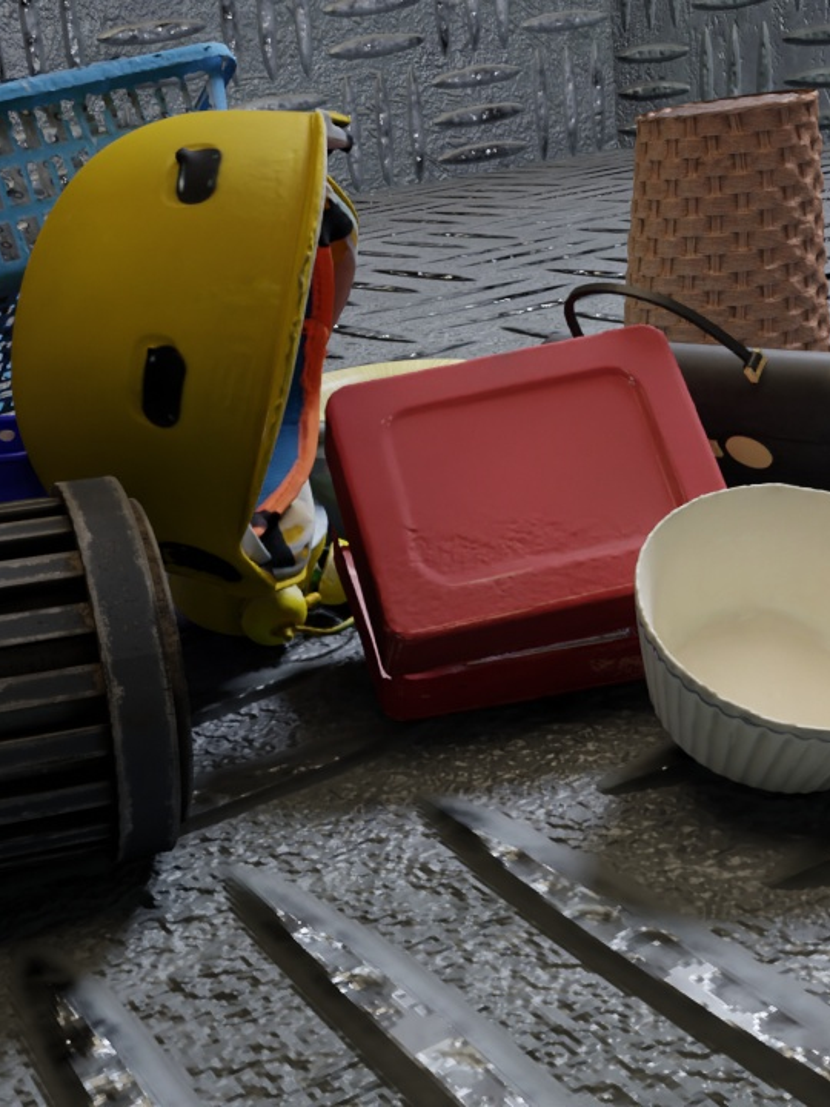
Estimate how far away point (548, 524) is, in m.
0.54
